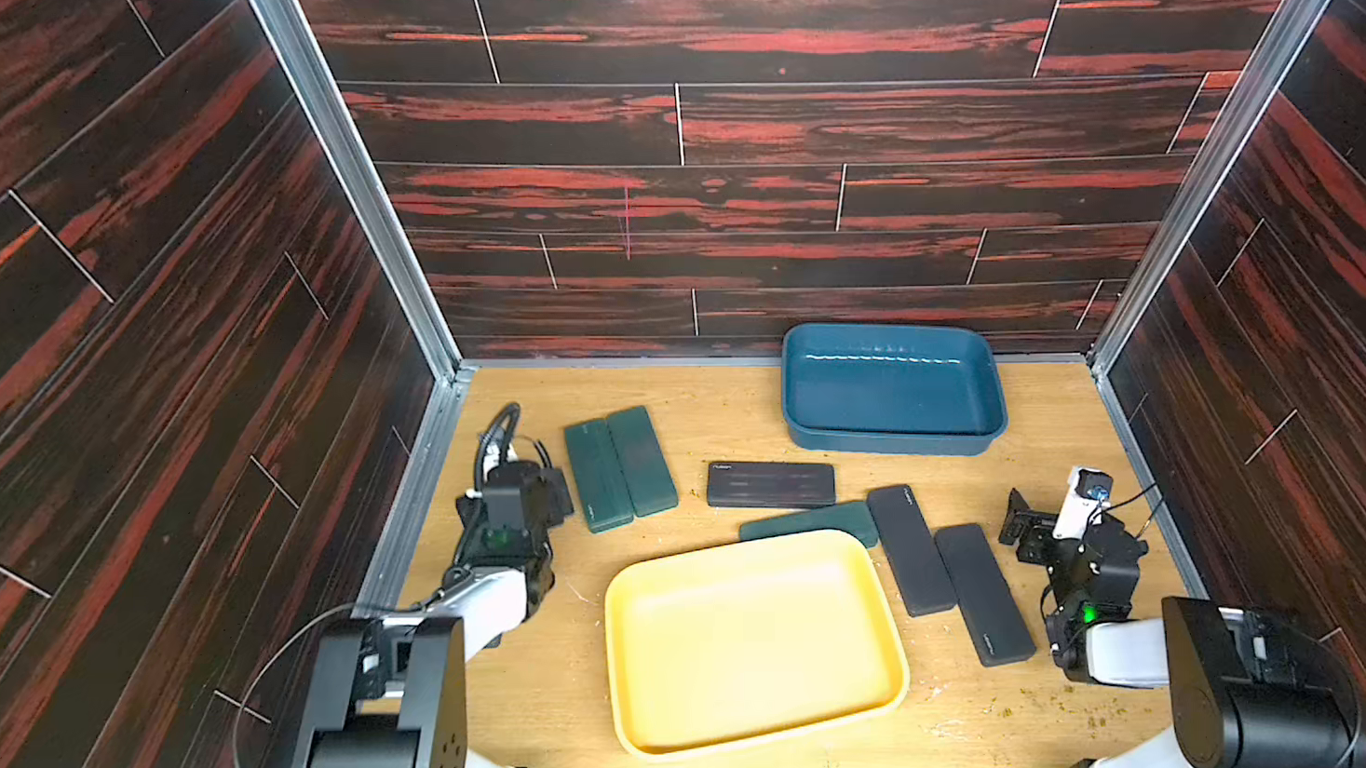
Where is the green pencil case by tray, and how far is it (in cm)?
(856, 516), 102.9 cm
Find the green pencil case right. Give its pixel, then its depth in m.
(650, 490), 1.049 m
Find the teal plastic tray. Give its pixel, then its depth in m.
(907, 391), 1.166 m
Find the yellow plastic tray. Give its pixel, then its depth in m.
(745, 643), 0.887 m
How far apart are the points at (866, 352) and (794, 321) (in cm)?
14.3
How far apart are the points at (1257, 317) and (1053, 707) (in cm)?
56.3
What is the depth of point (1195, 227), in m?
1.015
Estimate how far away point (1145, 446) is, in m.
1.133
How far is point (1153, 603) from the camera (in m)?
0.951
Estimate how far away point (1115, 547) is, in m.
0.718
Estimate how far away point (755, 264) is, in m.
1.096
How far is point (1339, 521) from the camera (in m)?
0.762
